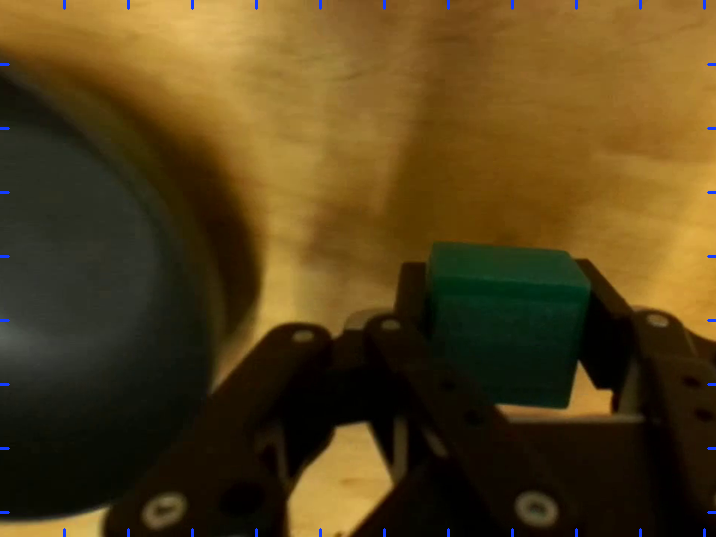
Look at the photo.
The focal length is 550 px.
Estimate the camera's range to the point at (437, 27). Roughly 0.186 m from the viewpoint.
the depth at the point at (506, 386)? 0.144 m, roughly.
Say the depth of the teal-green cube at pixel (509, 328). Estimated at 0.139 m.
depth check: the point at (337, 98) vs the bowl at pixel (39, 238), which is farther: The bowl at pixel (39, 238) is farther.
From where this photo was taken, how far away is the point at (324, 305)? That's 0.230 m.
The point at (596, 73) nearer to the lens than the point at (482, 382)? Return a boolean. False
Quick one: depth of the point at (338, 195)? Around 0.211 m.
